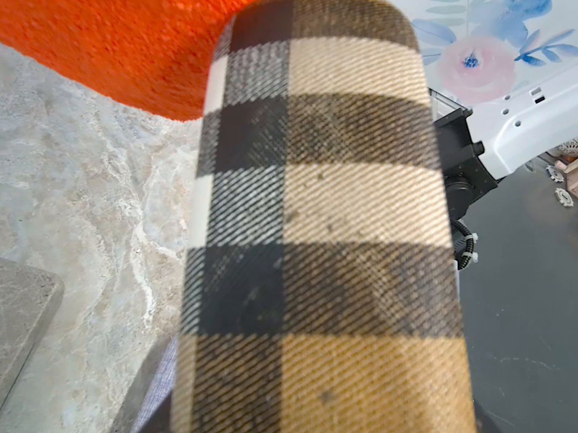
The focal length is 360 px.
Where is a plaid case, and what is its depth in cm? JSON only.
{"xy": [329, 346], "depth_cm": 6.3}
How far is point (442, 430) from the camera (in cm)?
6.3
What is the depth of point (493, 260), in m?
0.52
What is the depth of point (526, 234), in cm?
58.1
